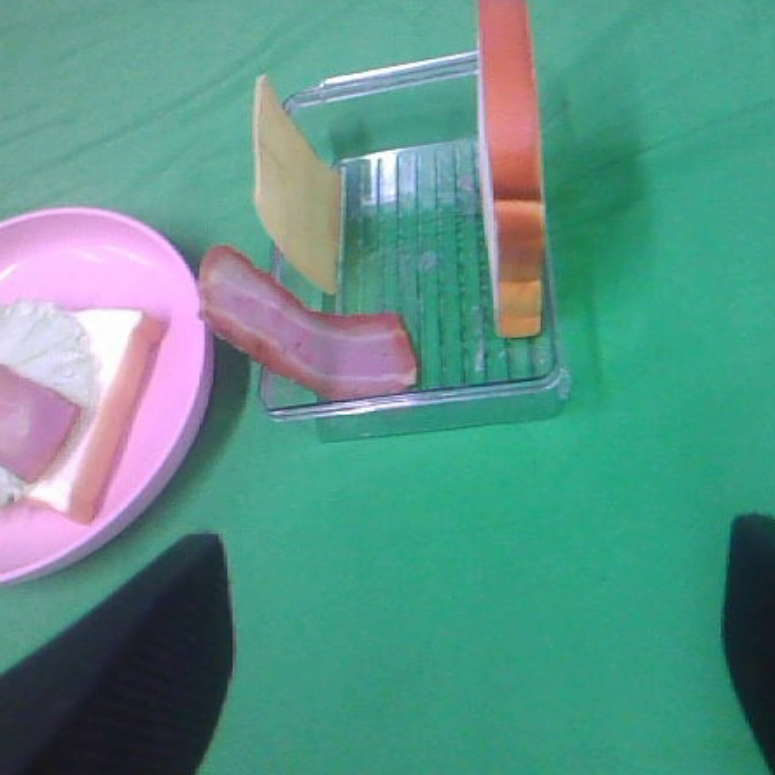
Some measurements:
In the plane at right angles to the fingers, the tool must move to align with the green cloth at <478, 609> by 1 centimeter to the right and 16 centimeters down.
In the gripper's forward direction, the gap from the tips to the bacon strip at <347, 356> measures 29 centimeters.
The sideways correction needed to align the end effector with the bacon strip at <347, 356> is 5 centimeters to the left.
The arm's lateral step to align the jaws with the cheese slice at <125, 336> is 17 centimeters to the left.
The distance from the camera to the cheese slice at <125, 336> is 45 centimeters.
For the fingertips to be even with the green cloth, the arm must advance 21 centimeters.
